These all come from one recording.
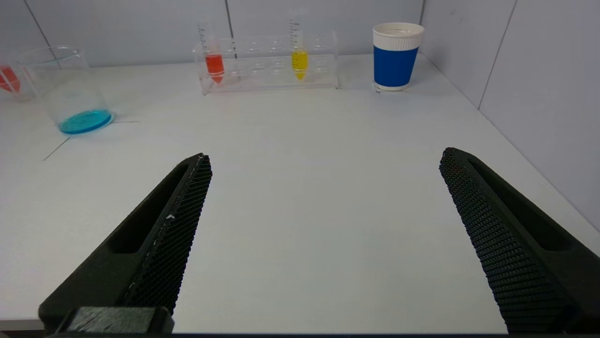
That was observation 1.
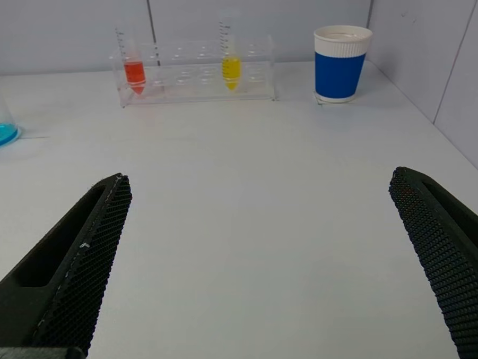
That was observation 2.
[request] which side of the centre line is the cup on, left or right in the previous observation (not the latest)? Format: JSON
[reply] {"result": "right"}
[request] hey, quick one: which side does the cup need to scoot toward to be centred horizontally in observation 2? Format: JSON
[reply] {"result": "left"}
